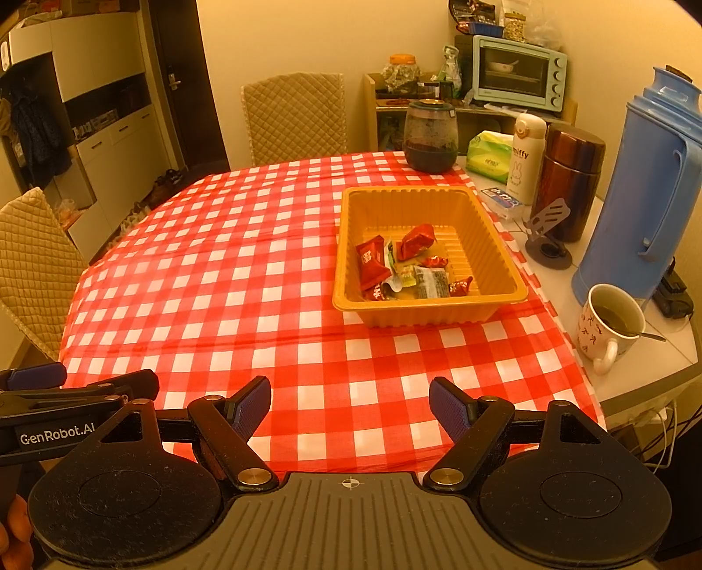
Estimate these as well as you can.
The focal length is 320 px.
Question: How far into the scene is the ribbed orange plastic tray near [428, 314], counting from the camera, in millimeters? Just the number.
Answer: 356

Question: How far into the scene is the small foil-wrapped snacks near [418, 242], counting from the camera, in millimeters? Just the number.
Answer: 460

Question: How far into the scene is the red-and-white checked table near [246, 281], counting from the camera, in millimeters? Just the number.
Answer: 473

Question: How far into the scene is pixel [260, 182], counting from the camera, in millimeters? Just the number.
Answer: 727

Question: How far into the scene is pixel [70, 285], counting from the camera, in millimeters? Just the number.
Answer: 847

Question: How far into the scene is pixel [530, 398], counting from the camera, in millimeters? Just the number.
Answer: 303

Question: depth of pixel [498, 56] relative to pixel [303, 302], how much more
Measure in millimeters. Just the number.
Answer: 509

